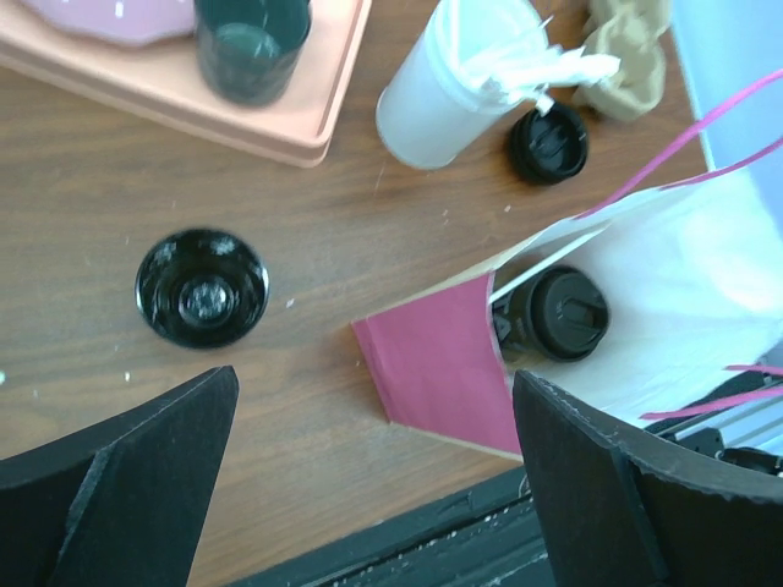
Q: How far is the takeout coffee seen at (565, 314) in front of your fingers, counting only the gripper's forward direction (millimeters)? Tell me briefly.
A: 186 millimetres.
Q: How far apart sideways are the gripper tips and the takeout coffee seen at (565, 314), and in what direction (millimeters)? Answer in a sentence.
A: It's 156 millimetres to the right.
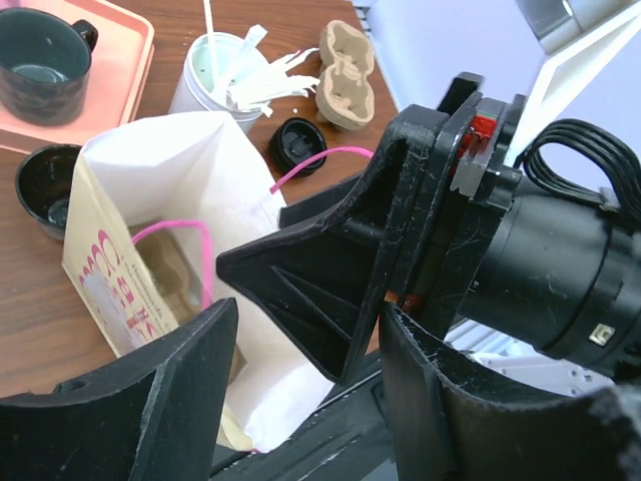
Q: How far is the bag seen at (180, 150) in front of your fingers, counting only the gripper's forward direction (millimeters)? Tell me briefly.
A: 172 millimetres.
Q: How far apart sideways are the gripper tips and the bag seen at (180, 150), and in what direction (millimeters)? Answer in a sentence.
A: It's 103 millimetres to the left.
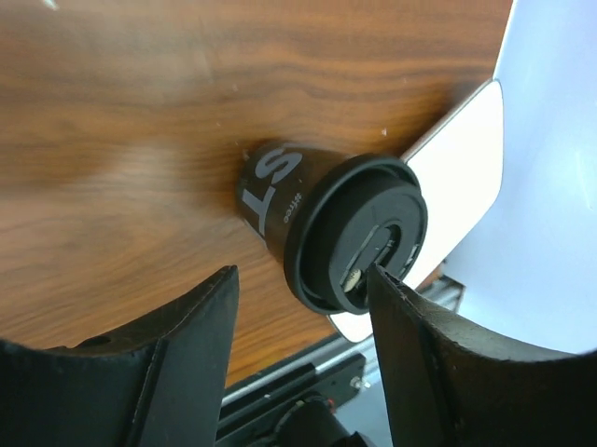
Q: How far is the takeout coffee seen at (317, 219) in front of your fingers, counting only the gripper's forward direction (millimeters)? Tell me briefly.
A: 26 millimetres.
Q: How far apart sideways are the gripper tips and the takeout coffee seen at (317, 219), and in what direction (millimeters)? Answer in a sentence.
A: It's 7 millimetres to the right.
